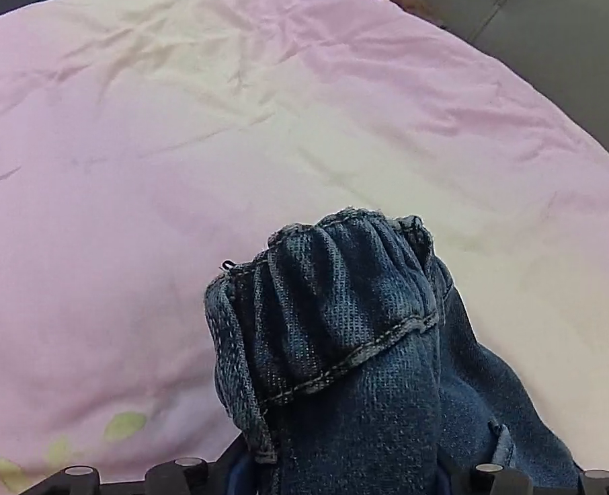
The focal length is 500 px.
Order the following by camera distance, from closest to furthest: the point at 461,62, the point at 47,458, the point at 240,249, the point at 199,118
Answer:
1. the point at 47,458
2. the point at 240,249
3. the point at 199,118
4. the point at 461,62

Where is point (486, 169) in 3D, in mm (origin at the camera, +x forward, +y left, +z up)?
(489, -187, 85)

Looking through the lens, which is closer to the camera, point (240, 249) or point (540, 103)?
point (240, 249)

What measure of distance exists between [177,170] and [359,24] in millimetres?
352

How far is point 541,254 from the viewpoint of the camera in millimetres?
427

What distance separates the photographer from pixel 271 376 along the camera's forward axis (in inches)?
4.90

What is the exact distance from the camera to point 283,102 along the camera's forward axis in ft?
1.552

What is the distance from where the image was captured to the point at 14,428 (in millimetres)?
206

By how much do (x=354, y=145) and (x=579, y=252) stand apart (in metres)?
0.250

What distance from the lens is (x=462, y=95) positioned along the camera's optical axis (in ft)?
1.819

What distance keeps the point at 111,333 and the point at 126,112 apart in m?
0.214

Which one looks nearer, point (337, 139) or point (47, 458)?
point (47, 458)

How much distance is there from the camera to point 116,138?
0.368m

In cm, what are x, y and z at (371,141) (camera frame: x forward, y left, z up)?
(46.4, -6.2, 10.2)

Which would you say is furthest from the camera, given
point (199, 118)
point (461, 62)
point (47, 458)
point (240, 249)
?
point (461, 62)

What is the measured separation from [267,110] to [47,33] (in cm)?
24.3

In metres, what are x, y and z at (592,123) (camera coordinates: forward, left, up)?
(0.807, -0.534, 0.254)

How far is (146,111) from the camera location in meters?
0.403

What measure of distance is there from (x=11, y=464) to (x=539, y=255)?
44.2 cm

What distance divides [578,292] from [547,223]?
0.084 meters

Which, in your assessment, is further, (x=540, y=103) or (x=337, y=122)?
(x=540, y=103)

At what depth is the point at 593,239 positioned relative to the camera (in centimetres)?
47.1

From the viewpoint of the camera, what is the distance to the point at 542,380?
33.1 centimetres
